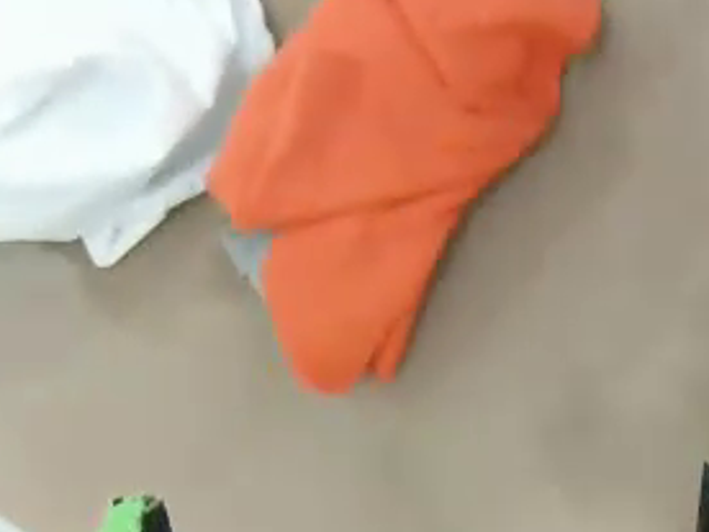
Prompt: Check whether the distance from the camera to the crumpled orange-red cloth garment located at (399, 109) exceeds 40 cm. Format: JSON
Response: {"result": true}

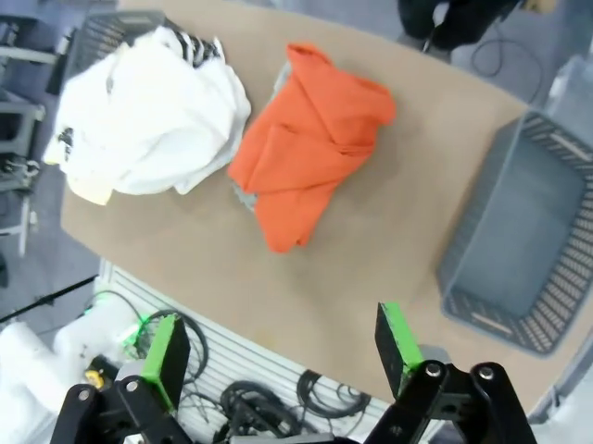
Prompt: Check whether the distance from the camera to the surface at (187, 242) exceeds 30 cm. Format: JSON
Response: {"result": true}

